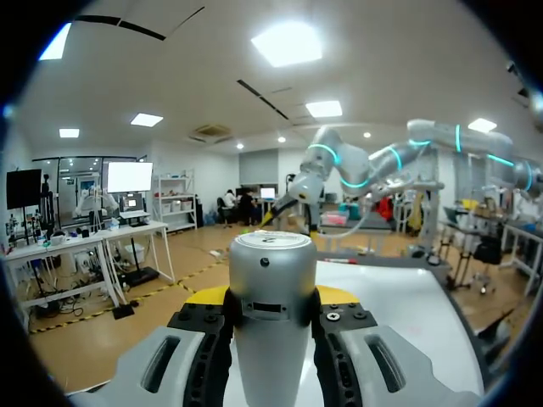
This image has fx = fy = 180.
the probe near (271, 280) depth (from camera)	0.08m
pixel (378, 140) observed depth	4.11m
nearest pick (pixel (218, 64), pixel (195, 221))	Pixel (218, 64)
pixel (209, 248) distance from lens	3.22m
